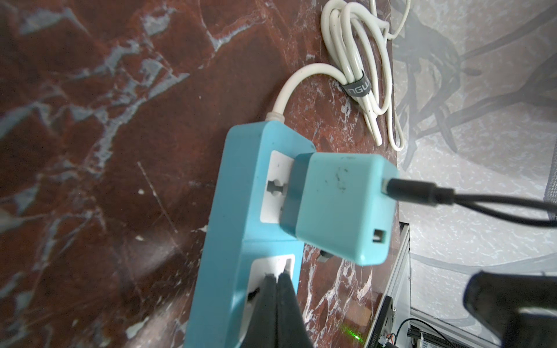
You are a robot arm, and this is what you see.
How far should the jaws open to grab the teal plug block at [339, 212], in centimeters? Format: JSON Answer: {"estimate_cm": 4.8}
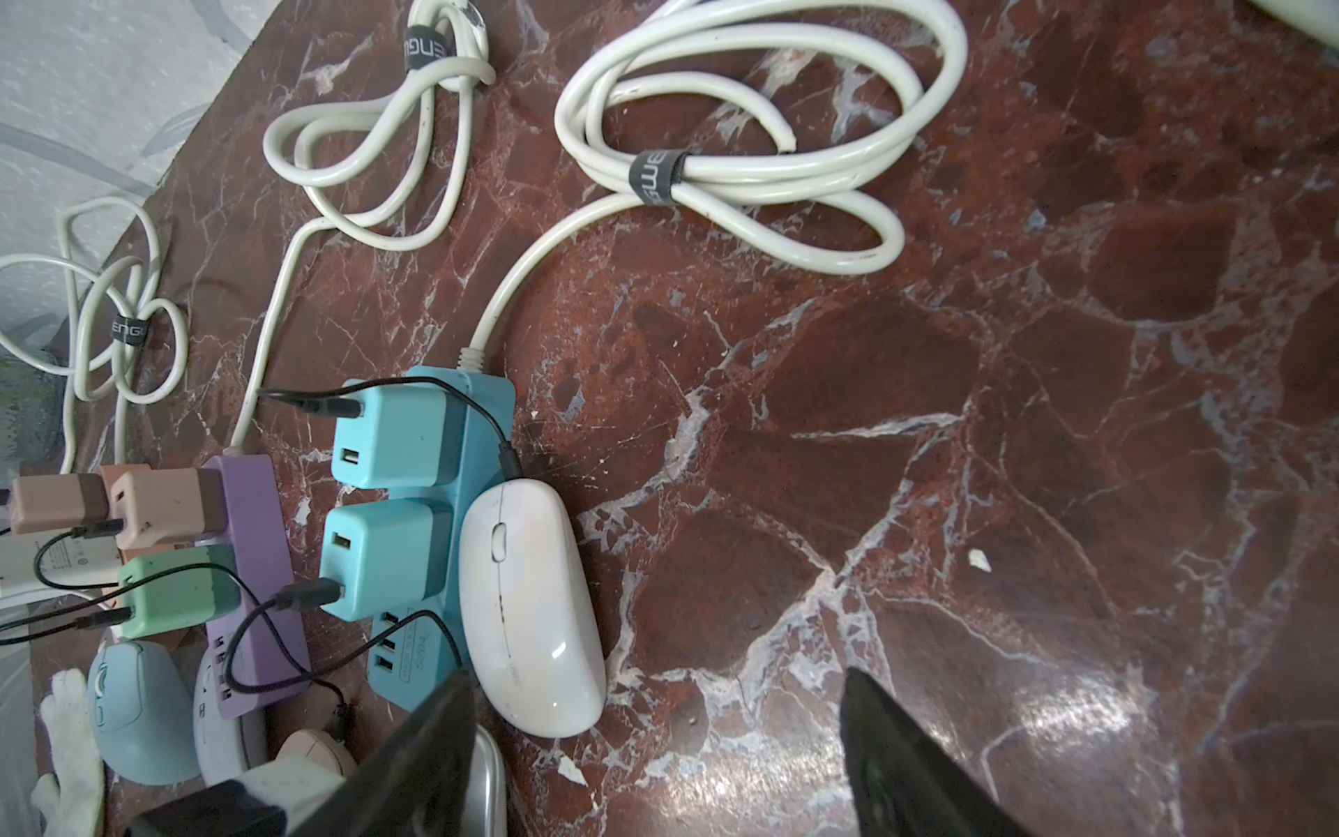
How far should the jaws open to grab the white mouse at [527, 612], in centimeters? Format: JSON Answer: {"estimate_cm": 5.9}
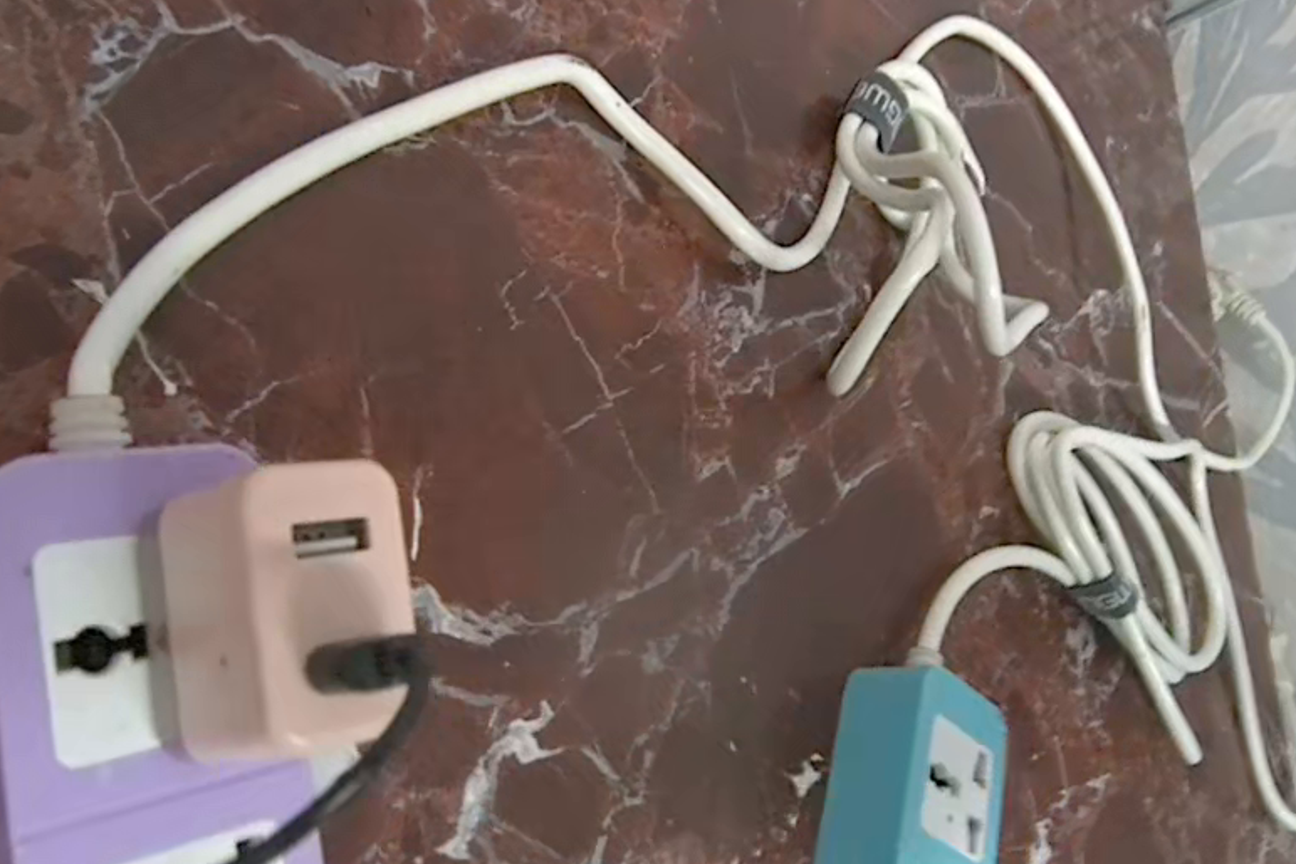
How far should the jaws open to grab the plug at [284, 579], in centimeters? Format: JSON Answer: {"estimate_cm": 4.0}
